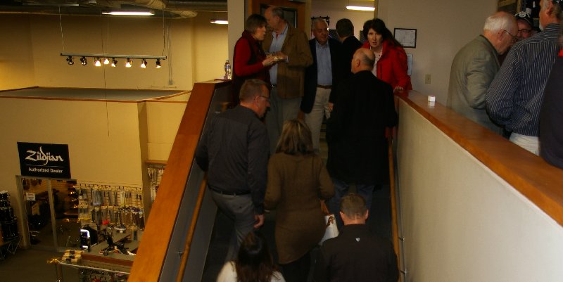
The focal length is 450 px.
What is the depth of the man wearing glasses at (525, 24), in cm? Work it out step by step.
Edge pixels: (522, 11), (525, 38)
True span ~ 22.8 cm
Span in the image = sqrt((525 - 522)**2 + (38 - 11)**2) = 27 px
Depth = focal length * true span / span in the image = 450 * 22.8 / 27 = 380.0 cm
